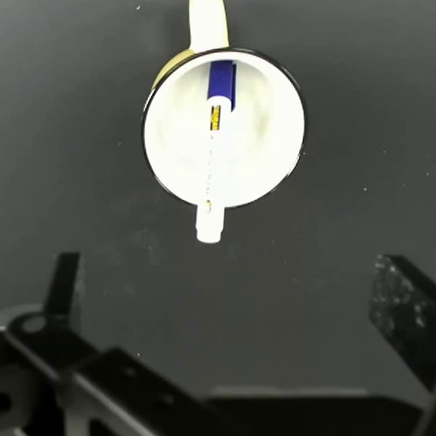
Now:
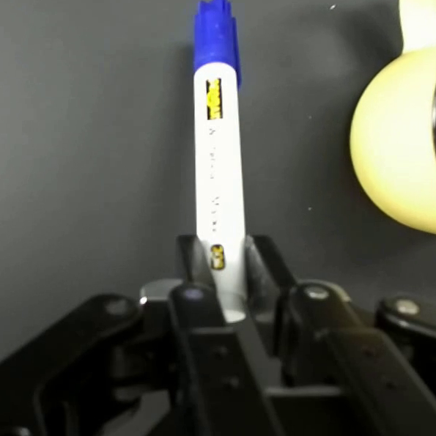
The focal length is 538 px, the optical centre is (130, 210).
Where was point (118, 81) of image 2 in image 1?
out of view
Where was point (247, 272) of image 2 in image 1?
on the gripper
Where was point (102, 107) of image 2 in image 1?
out of view
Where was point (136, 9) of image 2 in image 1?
[0, 2]
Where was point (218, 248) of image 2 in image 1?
moved
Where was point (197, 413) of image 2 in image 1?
on the gripper
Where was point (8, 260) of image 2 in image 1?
out of view
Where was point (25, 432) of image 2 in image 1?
on the gripper
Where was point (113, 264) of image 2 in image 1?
out of view
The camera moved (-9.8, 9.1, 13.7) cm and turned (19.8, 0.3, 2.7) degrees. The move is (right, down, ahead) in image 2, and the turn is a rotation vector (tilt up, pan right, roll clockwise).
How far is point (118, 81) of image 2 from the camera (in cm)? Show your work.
In image 1: out of view, so can't triangulate
Depth ≈ 25.8 cm
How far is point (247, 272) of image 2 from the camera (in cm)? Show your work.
In image 1: it moves with the camera, so can't triangulate
Depth ≈ 16.2 cm
